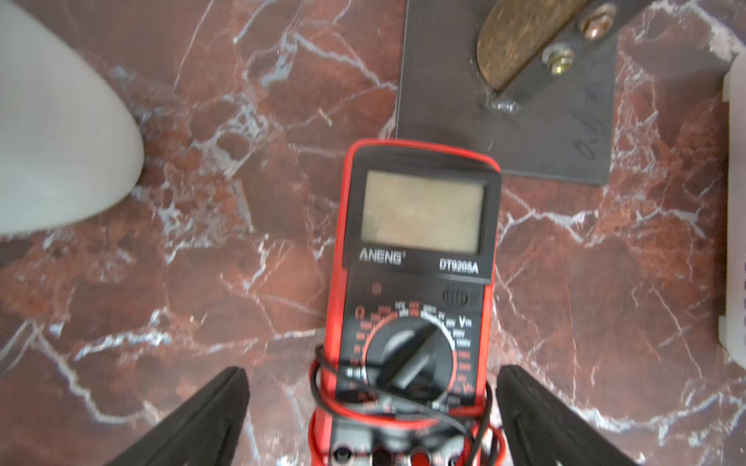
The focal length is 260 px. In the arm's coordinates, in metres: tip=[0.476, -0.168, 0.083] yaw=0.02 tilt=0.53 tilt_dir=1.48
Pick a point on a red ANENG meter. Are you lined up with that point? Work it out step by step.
Red ANENG meter: pixel (402, 395)
Where the gripper would land: (366, 344)
Error right in the picture ≈ 0.017 m
Error up in the picture ≈ -0.021 m
Picture right, in the arm's axes = (cos(yaw), sin(yaw)) = (cos(0.02), sin(0.02)) = (1.000, 0.020)
Picture up, in the arm's axes = (-sin(yaw), cos(yaw)) = (-0.020, 1.000)
Move = error right * picture right + error up * picture up = 0.017 * (1.000, 0.020) + (-0.021) * (-0.020, 1.000) = (0.017, -0.021) m
Target = tip + move = (0.476, -0.168) + (0.017, -0.021) = (0.493, -0.189) m
Distance to move = sqrt(0.017^2 + (-0.021)^2) = 0.027 m
Lined up (within 0.02 m)? 0.027 >= 0.02, so no
